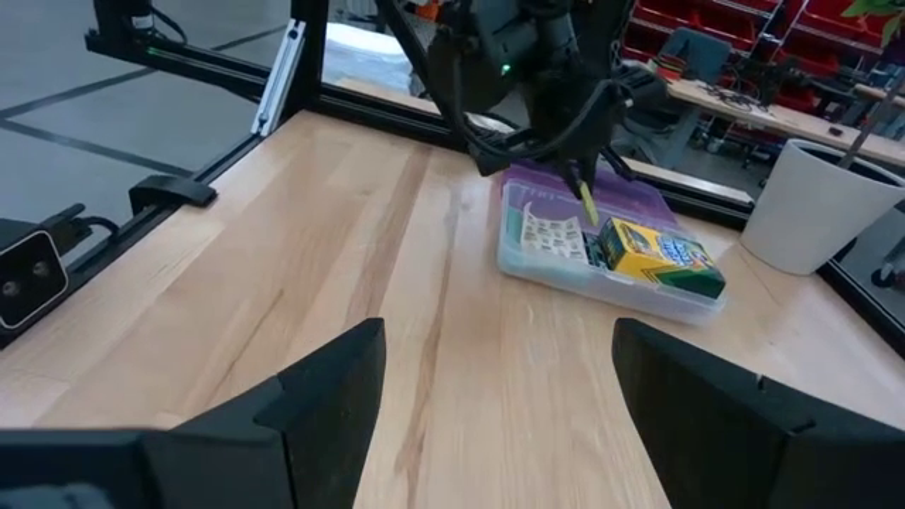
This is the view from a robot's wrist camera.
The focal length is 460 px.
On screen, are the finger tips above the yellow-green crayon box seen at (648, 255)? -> no
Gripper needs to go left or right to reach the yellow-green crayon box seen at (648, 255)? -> right
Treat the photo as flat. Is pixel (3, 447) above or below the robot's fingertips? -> below
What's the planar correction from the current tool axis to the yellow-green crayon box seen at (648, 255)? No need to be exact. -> 16 cm right / 9 cm down
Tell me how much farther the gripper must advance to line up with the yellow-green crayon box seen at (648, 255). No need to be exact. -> 29 cm
